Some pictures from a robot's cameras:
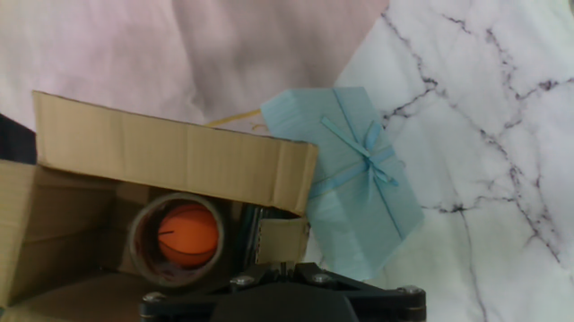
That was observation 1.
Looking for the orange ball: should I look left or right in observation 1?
left
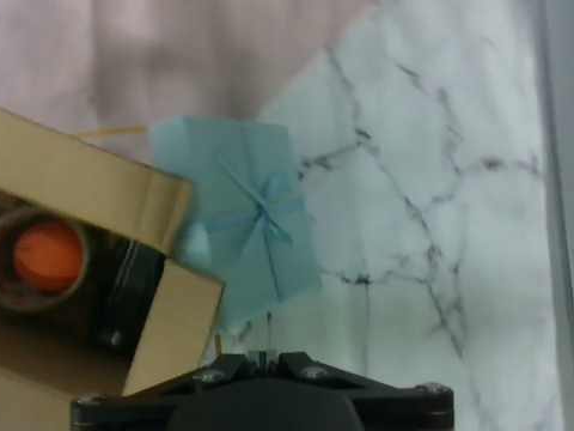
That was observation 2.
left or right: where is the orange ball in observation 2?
left
